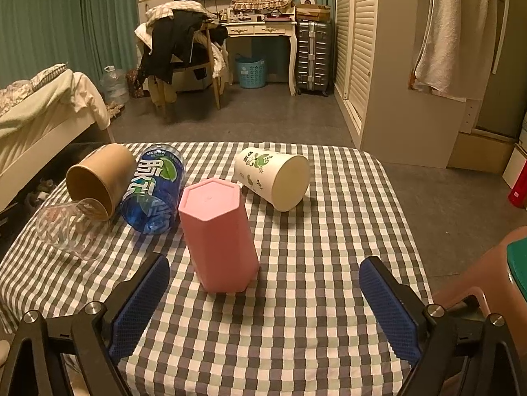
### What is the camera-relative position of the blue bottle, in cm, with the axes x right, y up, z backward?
[-12.4, -1.5, -25.3]

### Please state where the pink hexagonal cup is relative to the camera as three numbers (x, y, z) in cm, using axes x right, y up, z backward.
[-3.5, -3.9, -18.7]

